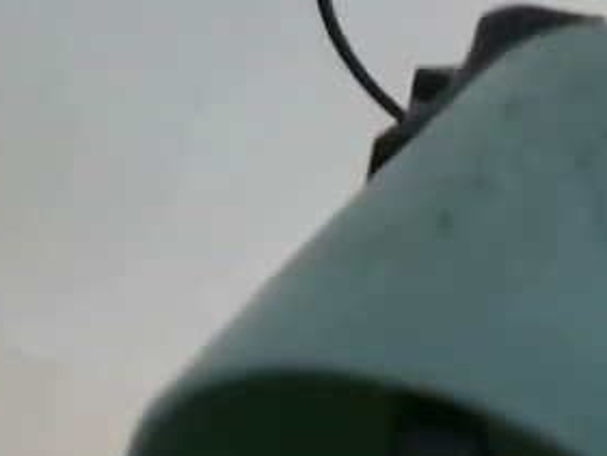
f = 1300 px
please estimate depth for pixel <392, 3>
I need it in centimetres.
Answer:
70.8 cm
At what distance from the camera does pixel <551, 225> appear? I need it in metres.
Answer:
0.128 m
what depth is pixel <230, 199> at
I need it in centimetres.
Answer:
85.1 cm
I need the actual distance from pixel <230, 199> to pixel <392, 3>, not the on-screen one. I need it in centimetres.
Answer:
20.2 cm
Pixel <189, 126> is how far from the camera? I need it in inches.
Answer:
30.5 in
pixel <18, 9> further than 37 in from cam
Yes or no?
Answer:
no
